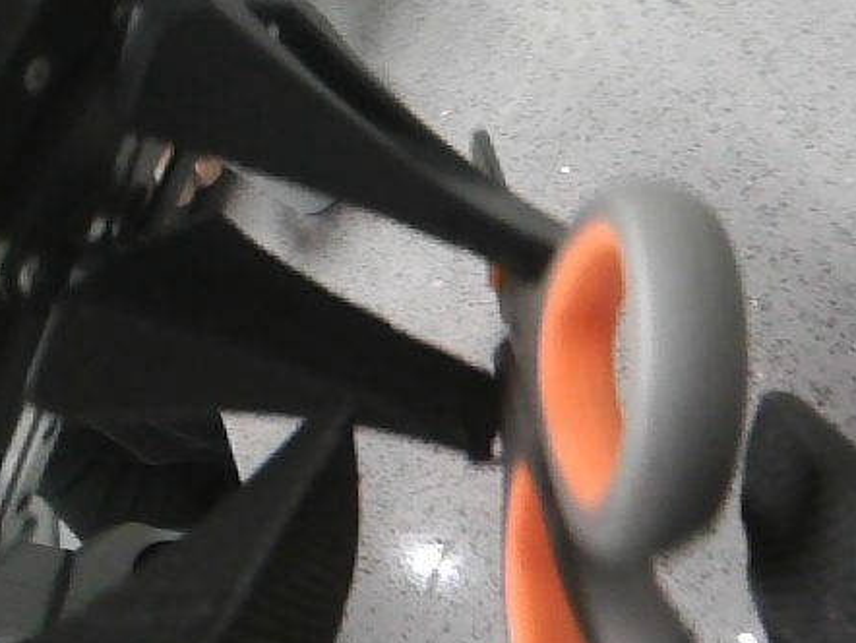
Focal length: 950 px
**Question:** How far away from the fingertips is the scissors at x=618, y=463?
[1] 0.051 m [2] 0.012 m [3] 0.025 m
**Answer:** [3] 0.025 m

